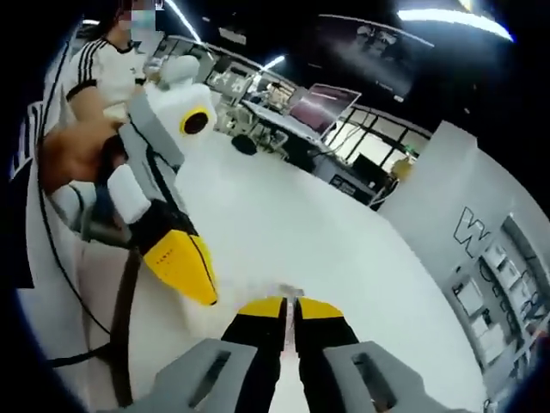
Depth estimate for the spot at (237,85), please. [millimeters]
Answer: 4354
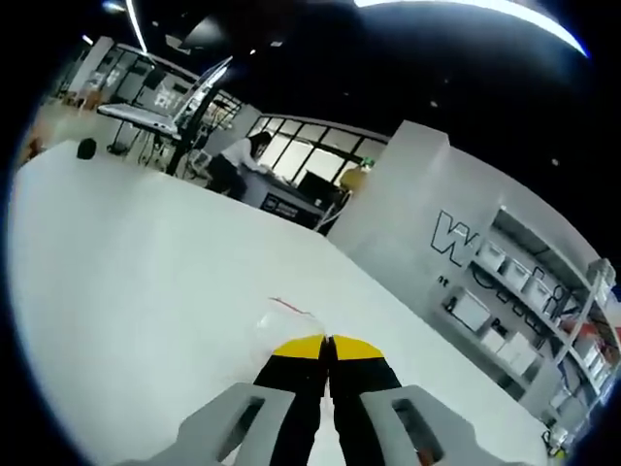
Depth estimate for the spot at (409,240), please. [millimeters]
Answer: 2402
